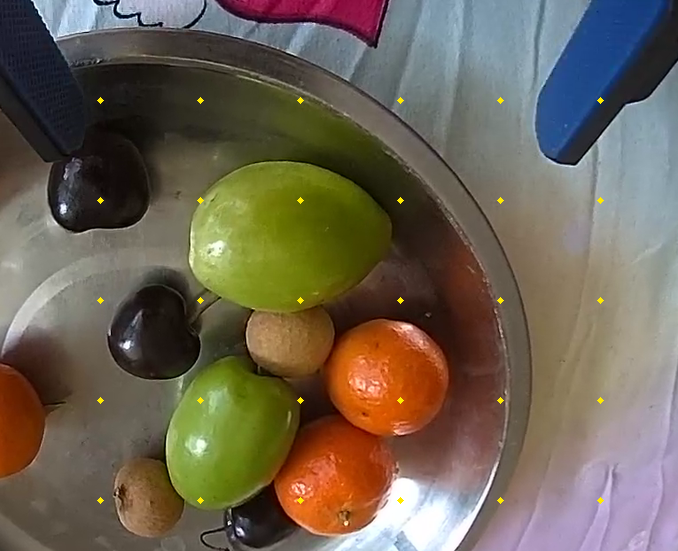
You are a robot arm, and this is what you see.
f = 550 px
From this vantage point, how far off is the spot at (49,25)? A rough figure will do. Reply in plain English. From the viewpoint of this photo, the spot at (49,25) is 13cm away.
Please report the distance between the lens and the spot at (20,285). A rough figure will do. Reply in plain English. The depth of the spot at (20,285) is 15cm.
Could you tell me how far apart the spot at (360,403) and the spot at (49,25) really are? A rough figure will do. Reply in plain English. The spot at (360,403) and the spot at (49,25) sit about 14cm from each other.
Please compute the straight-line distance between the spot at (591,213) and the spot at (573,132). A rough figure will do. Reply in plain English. Measured point to point, the spot at (591,213) and the spot at (573,132) are 9cm apart.
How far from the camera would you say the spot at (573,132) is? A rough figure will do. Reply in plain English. In camera coordinates, the spot at (573,132) has a depth of 9cm.
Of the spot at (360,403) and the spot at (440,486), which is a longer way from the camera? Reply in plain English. Checking the spot at (360,403) against the spot at (440,486), the farther from the camera turns out to be the spot at (440,486).
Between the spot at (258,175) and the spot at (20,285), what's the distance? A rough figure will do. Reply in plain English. Taking depth into account, the spot at (258,175) and the spot at (20,285) are 9cm apart.
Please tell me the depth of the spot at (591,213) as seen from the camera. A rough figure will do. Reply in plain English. The spot at (591,213) has a depth from the camera of 18cm.
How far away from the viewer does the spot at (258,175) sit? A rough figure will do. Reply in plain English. Seen from the camera, the spot at (258,175) lies at a depth of 13cm.
